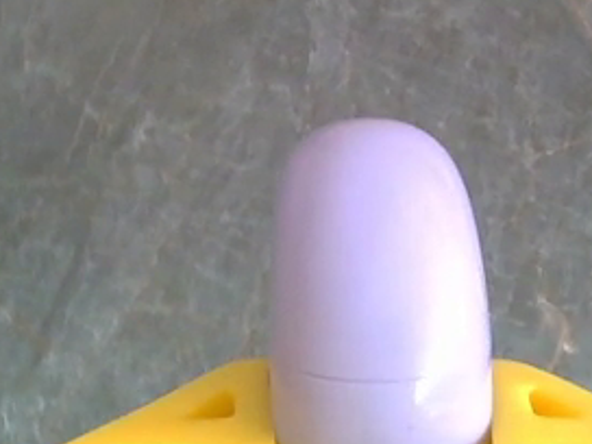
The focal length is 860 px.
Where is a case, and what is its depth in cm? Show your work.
Position in the image: (377, 323)
Edge pixels: (270, 363), (492, 363)
Size in pixels = 492 - 270 = 222 px
Physical size ≈ 1.9 cm
Depth = focal length · physical size / size in pixels = 860 · 1.9 / 222 = 7.4 cm
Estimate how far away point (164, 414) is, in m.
0.076
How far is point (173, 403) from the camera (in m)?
0.078
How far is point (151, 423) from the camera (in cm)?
7.4
